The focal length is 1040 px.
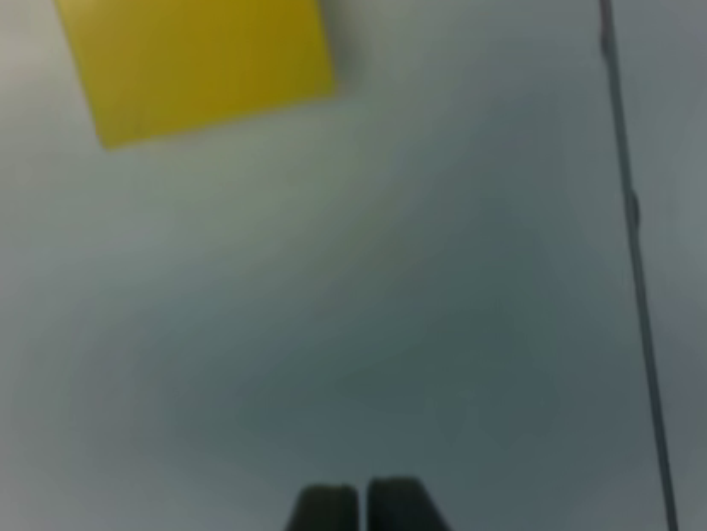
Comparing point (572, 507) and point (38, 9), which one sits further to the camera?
point (572, 507)

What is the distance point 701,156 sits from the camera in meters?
0.229

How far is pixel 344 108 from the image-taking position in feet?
0.697

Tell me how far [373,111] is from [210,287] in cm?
5.0

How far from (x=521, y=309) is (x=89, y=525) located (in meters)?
0.107

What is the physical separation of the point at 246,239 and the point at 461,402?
0.062m

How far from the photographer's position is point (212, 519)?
0.768 ft

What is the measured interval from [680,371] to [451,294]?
58 mm

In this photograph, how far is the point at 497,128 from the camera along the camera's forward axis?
0.220 metres

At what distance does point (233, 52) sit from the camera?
17.5 centimetres

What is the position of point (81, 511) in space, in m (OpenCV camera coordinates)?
(-0.060, 0.054, 0.228)

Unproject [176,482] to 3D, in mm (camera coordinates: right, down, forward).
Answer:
(-39, 48, 230)

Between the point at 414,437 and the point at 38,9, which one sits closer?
the point at 38,9

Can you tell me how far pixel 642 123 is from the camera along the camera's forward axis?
22.5 cm

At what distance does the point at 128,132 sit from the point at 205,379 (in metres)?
0.068

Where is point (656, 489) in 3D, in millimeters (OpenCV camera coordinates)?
(72, 53, 252)

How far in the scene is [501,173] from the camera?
0.730 feet

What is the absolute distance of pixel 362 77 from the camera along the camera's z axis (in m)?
0.211

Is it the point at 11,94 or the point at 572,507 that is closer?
the point at 11,94

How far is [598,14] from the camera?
217 mm

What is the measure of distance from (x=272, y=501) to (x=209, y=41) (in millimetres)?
110
